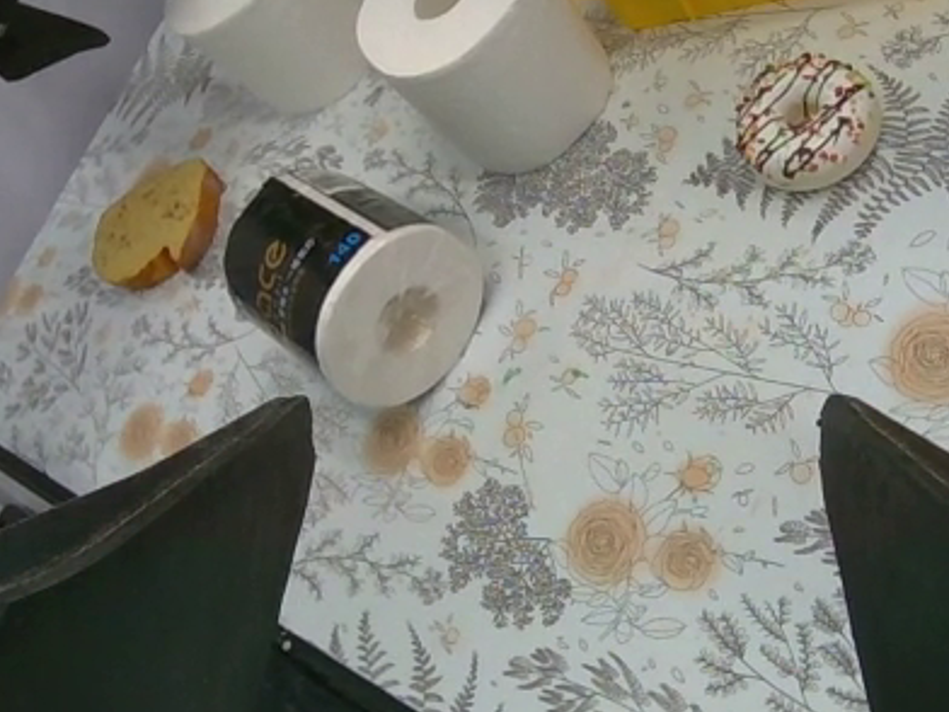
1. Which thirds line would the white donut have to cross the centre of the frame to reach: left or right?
Left
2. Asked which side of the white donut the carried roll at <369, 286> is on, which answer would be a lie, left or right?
Right
